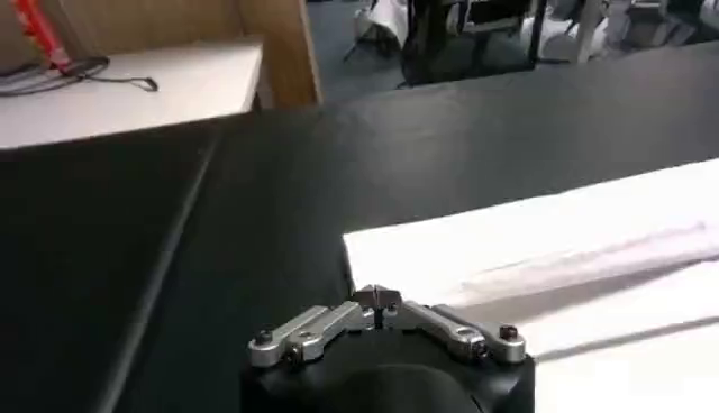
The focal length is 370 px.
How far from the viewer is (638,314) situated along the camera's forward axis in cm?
24.8

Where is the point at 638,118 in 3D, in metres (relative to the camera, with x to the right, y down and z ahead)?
(0.360, -0.113, 0.471)

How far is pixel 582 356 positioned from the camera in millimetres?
230

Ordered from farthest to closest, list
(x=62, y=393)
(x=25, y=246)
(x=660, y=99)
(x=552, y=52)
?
1. (x=552, y=52)
2. (x=660, y=99)
3. (x=25, y=246)
4. (x=62, y=393)

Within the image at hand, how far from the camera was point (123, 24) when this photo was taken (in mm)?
1177

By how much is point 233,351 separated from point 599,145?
451mm

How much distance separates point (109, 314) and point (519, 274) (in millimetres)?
341

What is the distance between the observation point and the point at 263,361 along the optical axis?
0.425ft

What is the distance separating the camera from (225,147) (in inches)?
21.09

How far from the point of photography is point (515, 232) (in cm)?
32.5

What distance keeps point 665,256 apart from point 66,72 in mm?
1275

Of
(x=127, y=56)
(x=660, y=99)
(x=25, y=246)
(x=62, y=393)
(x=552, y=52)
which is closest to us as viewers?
(x=62, y=393)

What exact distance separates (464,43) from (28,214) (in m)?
1.54

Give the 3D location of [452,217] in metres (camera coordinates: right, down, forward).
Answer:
(0.093, 0.010, 0.361)

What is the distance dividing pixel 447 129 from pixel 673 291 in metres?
0.31

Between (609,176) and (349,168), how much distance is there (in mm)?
286

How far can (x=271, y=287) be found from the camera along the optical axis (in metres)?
0.33

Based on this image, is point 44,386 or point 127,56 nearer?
point 44,386

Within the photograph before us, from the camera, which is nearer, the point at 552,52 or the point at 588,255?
the point at 588,255

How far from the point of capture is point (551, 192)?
0.38 m

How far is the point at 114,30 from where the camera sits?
46.54 inches

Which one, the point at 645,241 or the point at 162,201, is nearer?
the point at 645,241

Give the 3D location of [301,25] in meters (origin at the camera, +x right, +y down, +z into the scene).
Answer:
(-0.145, -0.474, 0.963)
